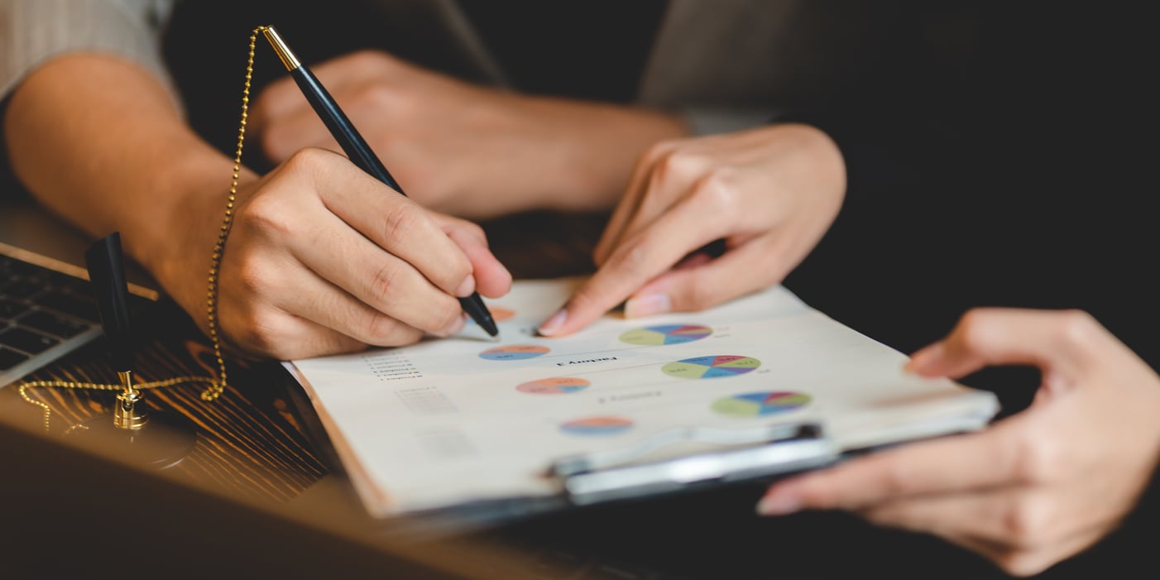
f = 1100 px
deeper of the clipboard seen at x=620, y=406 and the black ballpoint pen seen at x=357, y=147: black ballpoint pen
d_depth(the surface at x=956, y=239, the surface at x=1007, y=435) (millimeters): 253
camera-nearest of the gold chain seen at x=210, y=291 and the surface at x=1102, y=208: gold chain seen at x=210, y=291
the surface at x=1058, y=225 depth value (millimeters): 565
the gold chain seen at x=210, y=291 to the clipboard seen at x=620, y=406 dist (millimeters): 189
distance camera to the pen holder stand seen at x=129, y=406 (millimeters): 409
